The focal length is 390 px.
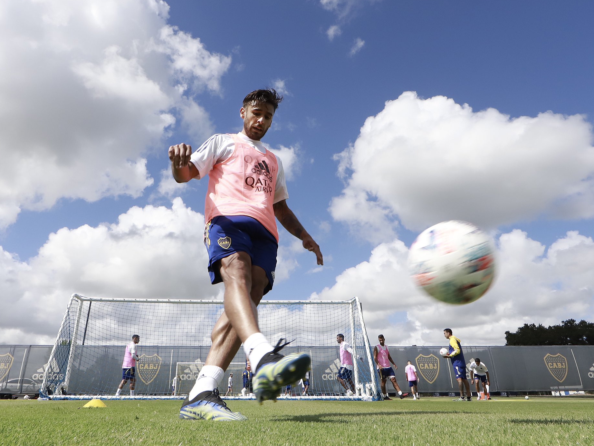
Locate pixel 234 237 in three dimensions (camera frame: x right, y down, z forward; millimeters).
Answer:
(-409, 96, 2559)

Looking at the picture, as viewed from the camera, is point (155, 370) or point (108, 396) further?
point (155, 370)

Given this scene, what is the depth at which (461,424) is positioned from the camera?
7.47 ft

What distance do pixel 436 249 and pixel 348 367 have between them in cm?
1004

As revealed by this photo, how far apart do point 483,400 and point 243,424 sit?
10.9 metres

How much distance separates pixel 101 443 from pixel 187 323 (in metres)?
11.2

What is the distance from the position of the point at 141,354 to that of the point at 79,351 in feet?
19.9

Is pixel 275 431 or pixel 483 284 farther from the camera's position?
pixel 483 284

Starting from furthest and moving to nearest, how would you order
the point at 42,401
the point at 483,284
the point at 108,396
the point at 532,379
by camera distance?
the point at 532,379, the point at 108,396, the point at 42,401, the point at 483,284

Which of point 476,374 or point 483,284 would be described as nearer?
point 483,284

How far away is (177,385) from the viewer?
55.7 feet

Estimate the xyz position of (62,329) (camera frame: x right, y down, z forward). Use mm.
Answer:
(-6263, 2846, 10376)

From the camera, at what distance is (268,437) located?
169 centimetres

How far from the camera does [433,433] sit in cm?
182

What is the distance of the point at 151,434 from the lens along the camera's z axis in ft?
5.87

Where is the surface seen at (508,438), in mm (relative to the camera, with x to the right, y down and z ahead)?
(913, 929, 1659)

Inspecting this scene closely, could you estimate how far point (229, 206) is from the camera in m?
2.67

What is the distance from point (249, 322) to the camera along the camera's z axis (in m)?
2.17

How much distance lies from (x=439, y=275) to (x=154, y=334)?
12.0 meters

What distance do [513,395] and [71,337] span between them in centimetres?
2227

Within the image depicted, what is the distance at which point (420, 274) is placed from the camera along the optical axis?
264cm

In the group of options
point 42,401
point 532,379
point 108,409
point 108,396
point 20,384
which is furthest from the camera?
point 532,379

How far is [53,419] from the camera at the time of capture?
2603 mm
